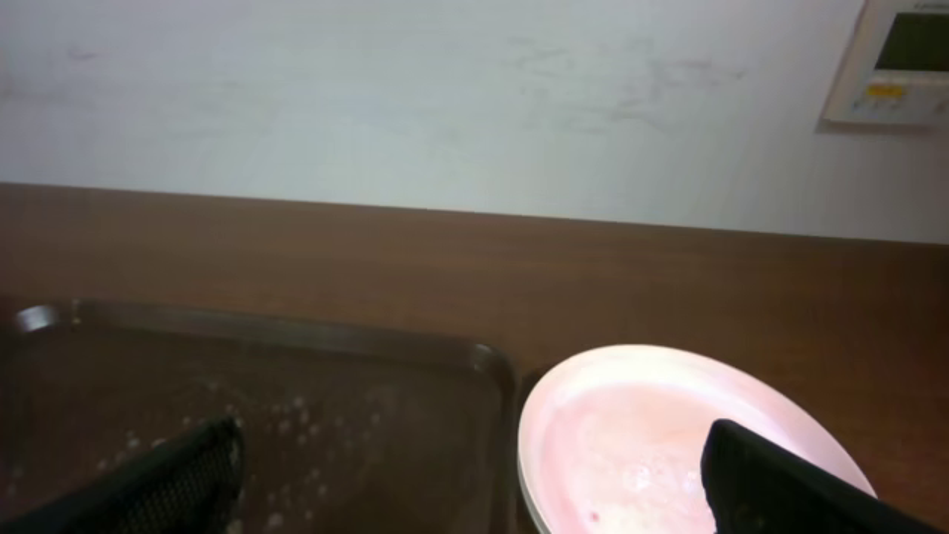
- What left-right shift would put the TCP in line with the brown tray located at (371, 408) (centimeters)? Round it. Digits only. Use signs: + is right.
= -7
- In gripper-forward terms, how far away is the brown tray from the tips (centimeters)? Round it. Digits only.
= 18
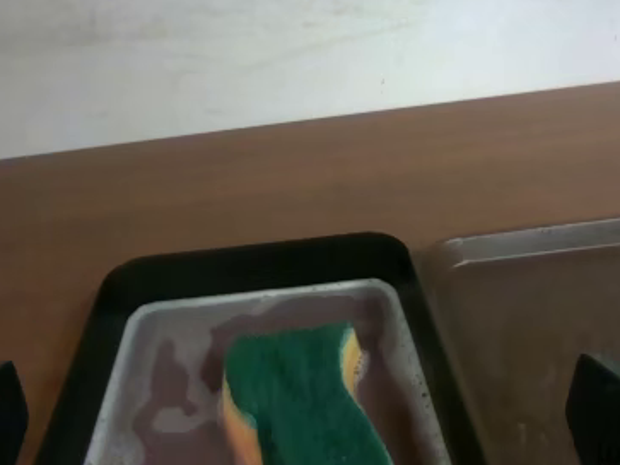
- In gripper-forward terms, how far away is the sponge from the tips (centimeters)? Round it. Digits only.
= 10
